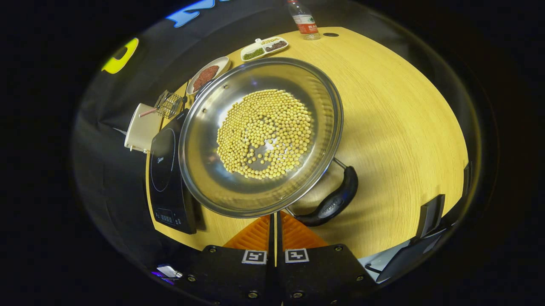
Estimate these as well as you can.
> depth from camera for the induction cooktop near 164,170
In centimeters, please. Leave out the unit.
27.3
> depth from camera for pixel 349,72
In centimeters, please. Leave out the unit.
20.3
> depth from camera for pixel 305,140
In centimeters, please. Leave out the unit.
18.6
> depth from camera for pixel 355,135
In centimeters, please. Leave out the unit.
17.9
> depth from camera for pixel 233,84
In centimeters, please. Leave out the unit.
22.6
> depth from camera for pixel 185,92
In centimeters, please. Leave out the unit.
41.9
